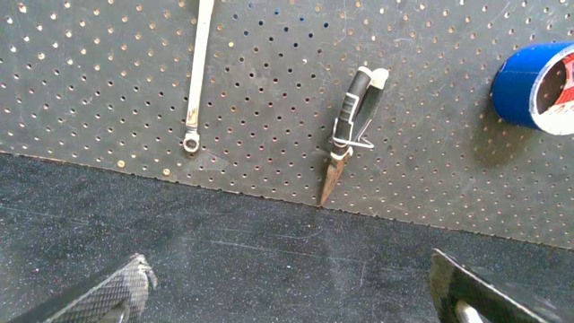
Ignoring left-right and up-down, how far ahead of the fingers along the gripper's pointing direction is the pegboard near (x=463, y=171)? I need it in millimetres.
269
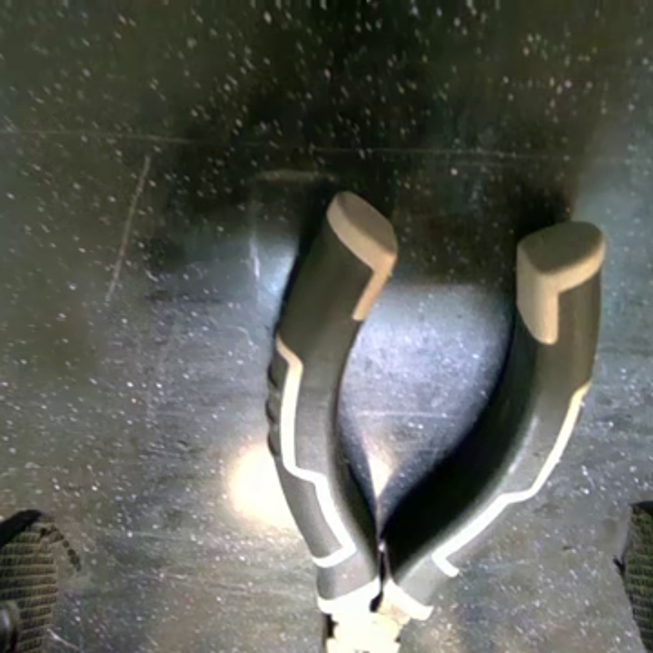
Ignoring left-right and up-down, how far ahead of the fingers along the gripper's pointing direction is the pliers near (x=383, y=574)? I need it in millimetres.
35
